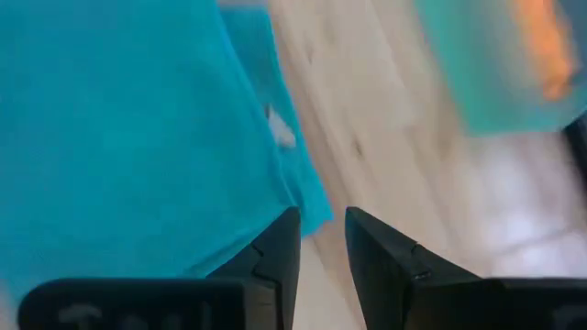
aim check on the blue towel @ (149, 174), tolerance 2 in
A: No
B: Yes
A
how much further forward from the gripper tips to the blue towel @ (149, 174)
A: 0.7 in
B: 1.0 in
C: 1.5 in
C
